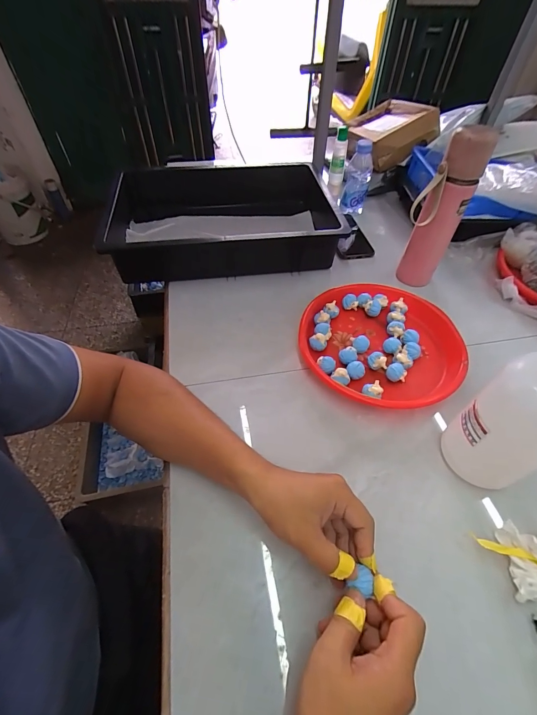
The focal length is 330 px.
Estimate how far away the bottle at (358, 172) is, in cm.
75.8
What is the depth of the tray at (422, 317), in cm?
53.4
